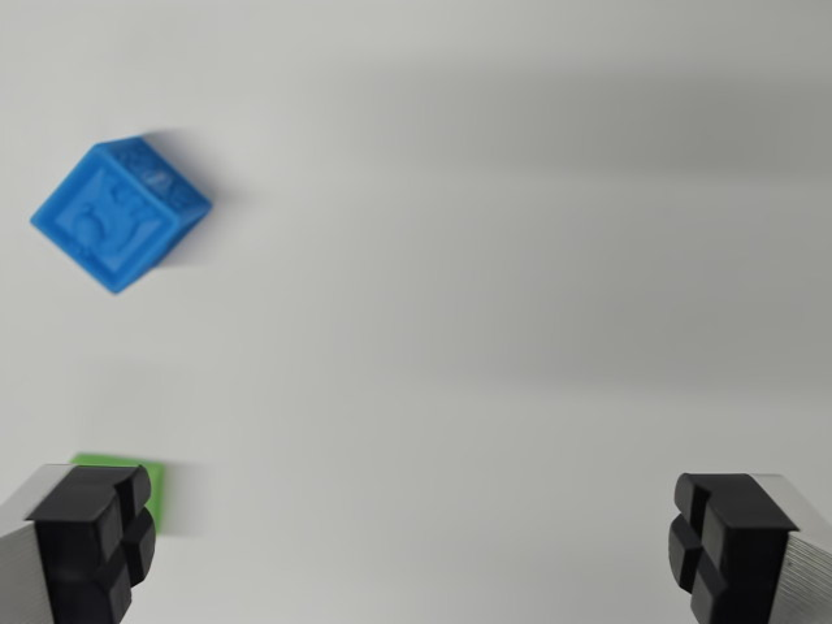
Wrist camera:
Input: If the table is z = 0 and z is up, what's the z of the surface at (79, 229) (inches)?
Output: 1.9 inches
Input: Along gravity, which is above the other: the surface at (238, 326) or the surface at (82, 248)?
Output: the surface at (82, 248)
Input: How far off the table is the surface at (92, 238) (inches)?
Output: 2.0 inches
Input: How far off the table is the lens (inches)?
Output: 15.0 inches
